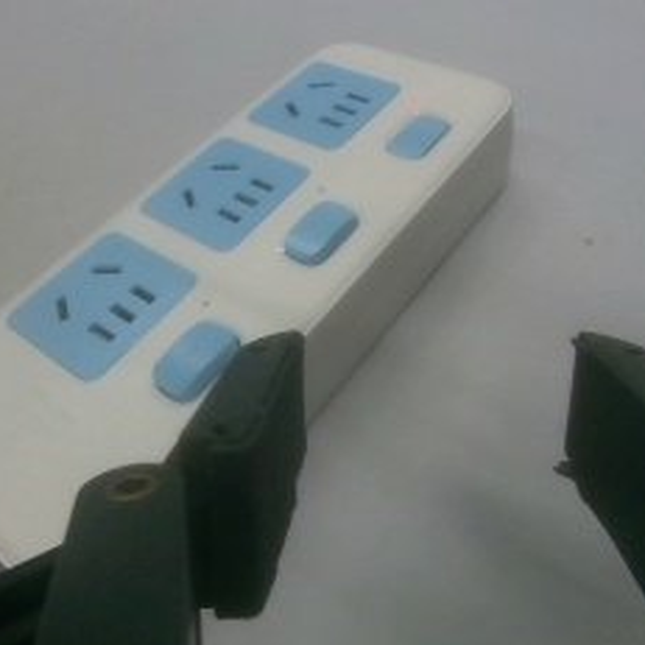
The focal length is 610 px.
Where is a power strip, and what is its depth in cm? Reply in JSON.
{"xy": [291, 230], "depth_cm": 14.3}
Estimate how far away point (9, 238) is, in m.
0.203
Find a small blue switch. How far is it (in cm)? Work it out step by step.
Location: (202, 353)
Edges: (164, 393), (227, 329)
Apparent span = √((227 − 164)² + (393 − 329)²) = 90 px
True span ≈ 1.8 cm
Distance = focal length × true span / apparent span = 610 × 1.8 / 90 = 12.2 cm
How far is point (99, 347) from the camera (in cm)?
13.2
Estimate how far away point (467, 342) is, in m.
0.159
